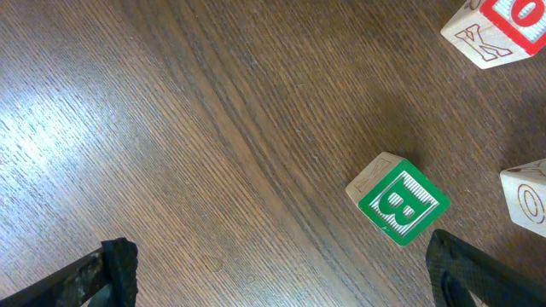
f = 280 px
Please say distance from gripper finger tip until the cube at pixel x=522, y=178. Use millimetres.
173 millimeters
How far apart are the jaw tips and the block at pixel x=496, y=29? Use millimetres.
162 millimeters
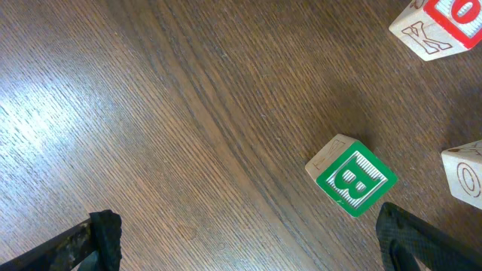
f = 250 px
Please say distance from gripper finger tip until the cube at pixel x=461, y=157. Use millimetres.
126 millimeters
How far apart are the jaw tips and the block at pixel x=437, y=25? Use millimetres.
125 millimeters
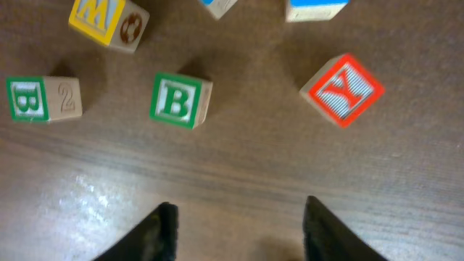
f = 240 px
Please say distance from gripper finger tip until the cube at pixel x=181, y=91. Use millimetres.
81 millimeters
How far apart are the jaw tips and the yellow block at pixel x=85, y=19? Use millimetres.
144 millimeters
